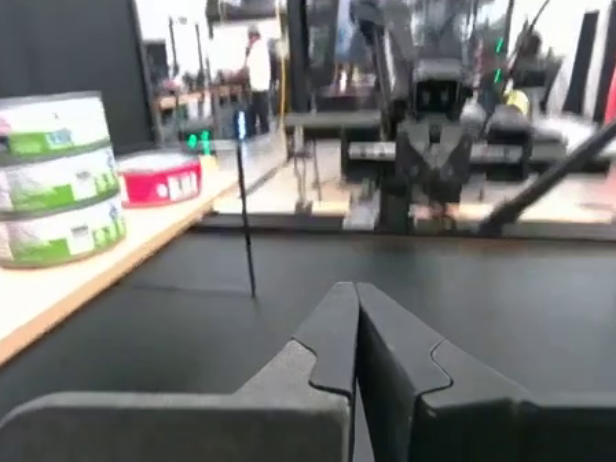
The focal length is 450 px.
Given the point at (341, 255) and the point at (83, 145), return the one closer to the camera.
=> point at (83, 145)
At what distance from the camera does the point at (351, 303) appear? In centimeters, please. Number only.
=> 9.2
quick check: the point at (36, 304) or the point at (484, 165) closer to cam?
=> point at (36, 304)
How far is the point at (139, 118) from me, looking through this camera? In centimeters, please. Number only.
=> 186.3
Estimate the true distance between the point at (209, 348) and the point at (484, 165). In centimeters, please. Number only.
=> 33.5
